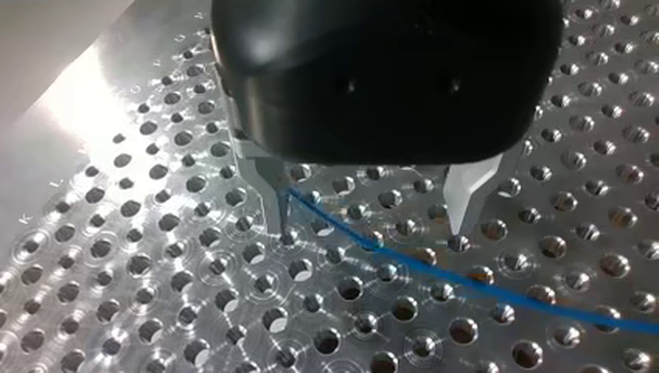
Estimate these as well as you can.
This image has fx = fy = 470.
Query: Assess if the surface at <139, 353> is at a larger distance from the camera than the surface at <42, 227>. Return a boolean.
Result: false
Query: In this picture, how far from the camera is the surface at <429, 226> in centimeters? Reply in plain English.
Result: Approximately 17.7 cm.
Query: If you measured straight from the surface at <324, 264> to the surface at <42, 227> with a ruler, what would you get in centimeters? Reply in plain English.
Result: The distance is about 12.3 cm.
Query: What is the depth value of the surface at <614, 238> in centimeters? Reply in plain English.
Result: The camera is 16.5 cm from the surface at <614, 238>.
